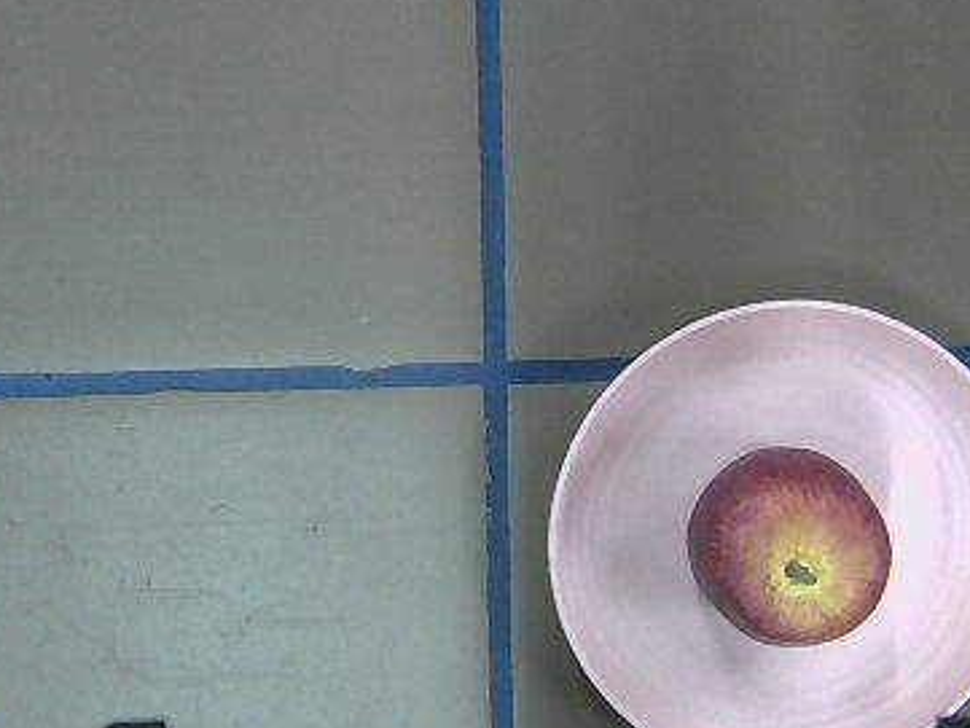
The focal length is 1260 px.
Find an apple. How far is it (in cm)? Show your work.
Position in the image: (785, 533)
Edge pixels: (718, 474), (862, 619)
Size in pixels = √((862 - 718)² + (619 - 474)²) = 204 px
Real size ≈ 7.5 cm
Distance from the camera = focal length · real size / size in pixels = 1260 · 7.5 / 204 = 46.3 cm
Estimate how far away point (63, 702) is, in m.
0.541
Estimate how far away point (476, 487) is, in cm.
53.1
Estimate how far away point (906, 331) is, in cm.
49.2
